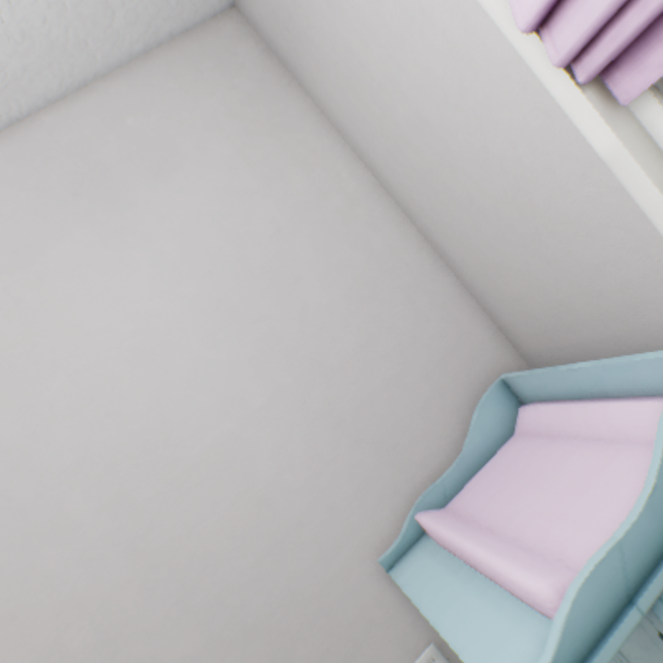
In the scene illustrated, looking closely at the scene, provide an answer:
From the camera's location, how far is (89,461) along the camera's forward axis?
1.55 metres

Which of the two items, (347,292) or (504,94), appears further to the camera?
(347,292)

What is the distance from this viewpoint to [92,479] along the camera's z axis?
1548 mm

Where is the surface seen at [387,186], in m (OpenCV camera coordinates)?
(0.20, -0.49, 1.77)

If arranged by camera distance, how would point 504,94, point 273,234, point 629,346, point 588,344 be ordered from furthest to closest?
point 273,234
point 588,344
point 629,346
point 504,94

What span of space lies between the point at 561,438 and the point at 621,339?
30cm

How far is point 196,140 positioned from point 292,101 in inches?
13.6

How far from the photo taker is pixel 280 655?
60.8 inches

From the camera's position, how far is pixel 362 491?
164 cm

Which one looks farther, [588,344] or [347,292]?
[347,292]

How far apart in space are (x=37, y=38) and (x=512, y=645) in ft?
5.77

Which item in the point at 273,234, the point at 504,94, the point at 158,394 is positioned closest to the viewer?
the point at 504,94

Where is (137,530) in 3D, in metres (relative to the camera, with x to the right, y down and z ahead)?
(-0.52, 0.55, 1.54)

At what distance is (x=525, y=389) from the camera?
155 centimetres

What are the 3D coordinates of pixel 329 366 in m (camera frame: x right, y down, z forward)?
(0.00, 0.11, 1.68)

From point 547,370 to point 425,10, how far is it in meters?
0.93

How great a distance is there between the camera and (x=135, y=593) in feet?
4.99

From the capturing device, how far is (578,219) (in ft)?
3.71

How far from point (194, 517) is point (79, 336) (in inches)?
24.0

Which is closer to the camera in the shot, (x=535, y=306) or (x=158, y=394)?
(x=535, y=306)

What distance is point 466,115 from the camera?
1216 millimetres

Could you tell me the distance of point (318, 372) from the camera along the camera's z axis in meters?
1.68

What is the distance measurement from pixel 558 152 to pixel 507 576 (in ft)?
2.77
